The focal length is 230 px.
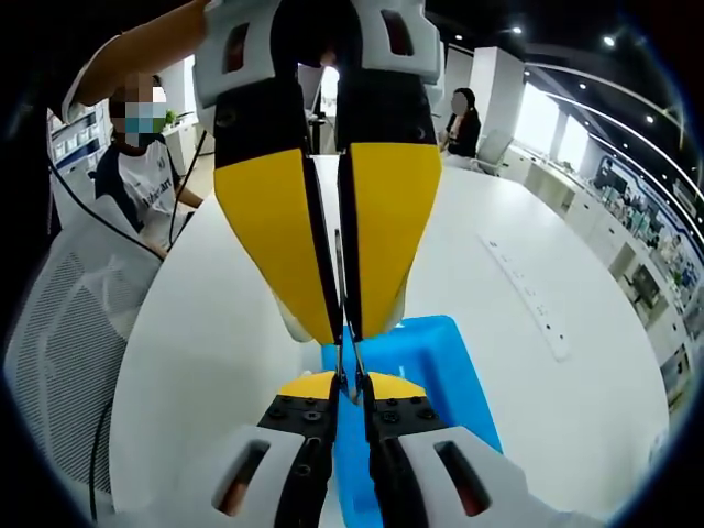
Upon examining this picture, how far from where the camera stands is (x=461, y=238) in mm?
400

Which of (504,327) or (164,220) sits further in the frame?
(164,220)

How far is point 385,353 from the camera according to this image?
0.717 ft

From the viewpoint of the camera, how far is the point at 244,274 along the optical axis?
11.31 inches

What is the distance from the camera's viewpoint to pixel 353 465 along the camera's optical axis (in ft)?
0.458

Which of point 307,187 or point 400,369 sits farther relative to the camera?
point 400,369

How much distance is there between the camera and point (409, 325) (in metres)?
0.196

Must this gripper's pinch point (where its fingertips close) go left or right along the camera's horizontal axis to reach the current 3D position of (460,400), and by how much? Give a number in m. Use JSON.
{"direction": "right", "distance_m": 0.090}

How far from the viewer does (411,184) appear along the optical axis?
0.047 m

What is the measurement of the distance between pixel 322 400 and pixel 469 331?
0.763ft

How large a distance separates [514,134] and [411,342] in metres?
4.550

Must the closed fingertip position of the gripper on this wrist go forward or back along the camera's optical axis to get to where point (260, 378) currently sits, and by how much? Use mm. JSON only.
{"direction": "forward", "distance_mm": 66}

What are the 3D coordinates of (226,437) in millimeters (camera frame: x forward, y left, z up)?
(142, 113, -148)

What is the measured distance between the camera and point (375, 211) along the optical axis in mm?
48

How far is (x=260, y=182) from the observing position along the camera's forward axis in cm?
4.3

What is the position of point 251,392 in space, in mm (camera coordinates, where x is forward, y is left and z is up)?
(180, 96, -114)

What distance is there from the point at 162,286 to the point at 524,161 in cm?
332.9

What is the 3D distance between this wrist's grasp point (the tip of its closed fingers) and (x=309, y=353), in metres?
0.108

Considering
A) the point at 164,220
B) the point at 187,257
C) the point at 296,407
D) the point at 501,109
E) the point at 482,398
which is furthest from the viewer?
the point at 501,109

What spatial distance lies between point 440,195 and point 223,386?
57.8 cm

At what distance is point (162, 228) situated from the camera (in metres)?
0.604

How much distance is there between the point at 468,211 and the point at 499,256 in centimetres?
16.3

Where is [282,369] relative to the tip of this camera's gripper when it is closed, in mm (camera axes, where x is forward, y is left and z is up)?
(77, 73, -34)

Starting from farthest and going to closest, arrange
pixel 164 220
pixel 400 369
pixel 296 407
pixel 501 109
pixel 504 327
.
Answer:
1. pixel 501 109
2. pixel 164 220
3. pixel 504 327
4. pixel 400 369
5. pixel 296 407

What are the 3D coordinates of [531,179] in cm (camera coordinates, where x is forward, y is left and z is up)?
(206.1, -215.8, 109.1)

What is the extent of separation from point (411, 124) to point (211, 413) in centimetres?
24.7

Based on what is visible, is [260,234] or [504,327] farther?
[504,327]
